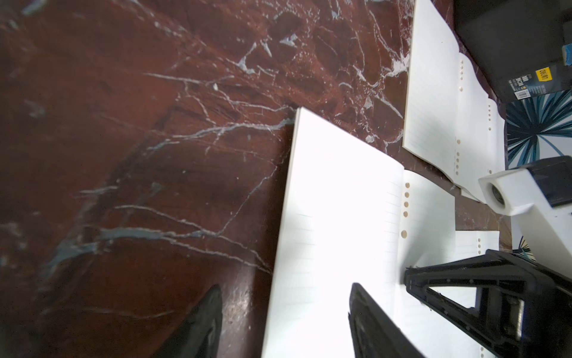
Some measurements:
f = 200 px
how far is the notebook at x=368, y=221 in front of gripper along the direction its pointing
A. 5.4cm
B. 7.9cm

B

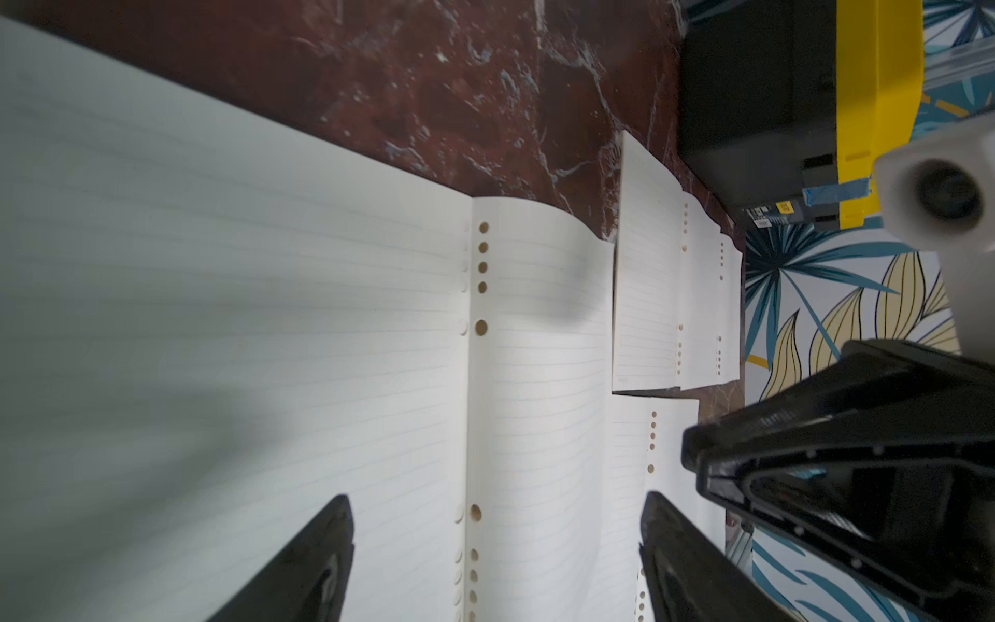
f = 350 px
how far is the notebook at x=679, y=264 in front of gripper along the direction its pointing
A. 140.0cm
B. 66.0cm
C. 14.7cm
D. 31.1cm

D

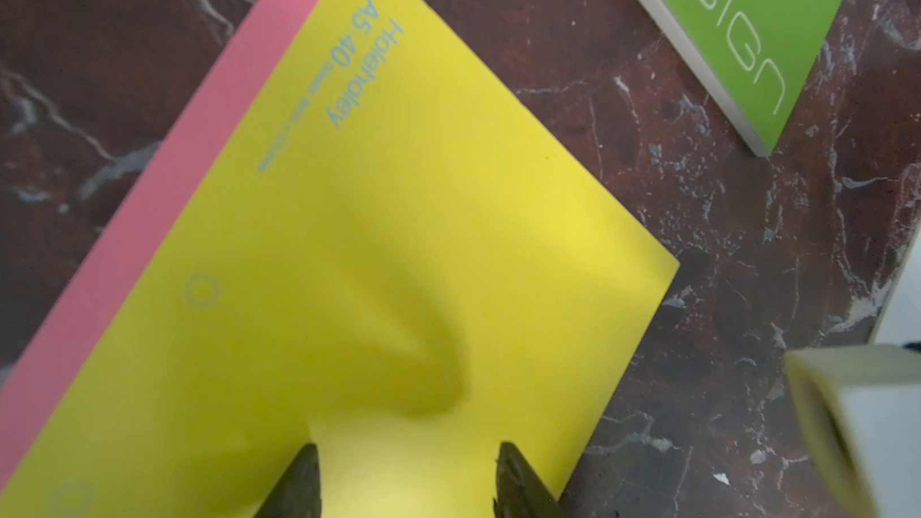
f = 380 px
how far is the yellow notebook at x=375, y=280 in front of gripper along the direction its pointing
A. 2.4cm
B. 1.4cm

A

